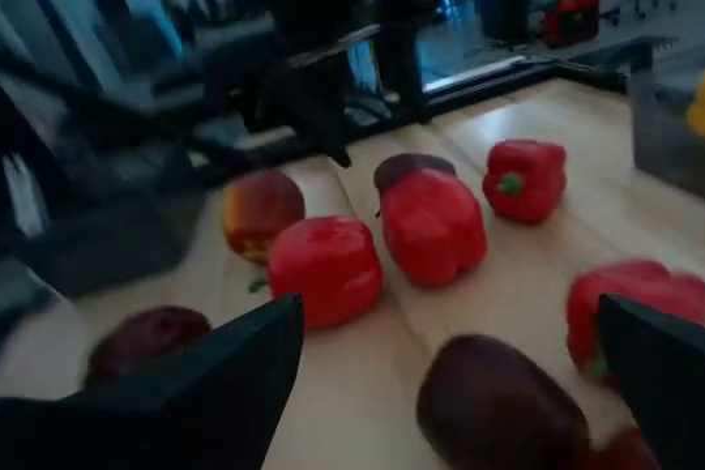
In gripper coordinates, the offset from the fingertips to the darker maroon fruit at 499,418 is 2.5 centimetres right, 7.5 centimetres down and 4.1 centimetres forward.
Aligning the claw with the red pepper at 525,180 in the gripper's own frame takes 8.1 centimetres right and 2.2 centimetres down.
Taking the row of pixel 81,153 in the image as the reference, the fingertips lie below it.
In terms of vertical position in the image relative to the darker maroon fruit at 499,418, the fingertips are further up.
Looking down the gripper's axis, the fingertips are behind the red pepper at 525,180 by 24.8 centimetres.
